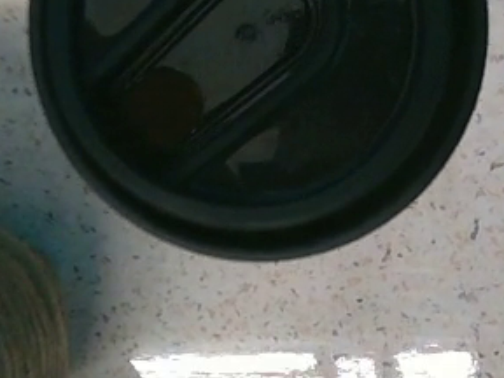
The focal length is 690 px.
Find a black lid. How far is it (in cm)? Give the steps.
Pixel: (258, 7)
Edge pixels: (32, 24), (485, 24)
Apparent size = 485 - 32 = 453 px
Physical size ~ 8.2 cm
Depth = focal length * physical size / apparent size = 690 * 8.2 / 453 = 12.5 cm
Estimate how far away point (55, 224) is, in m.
0.255
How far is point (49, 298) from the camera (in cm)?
20.8
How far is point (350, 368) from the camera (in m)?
0.257
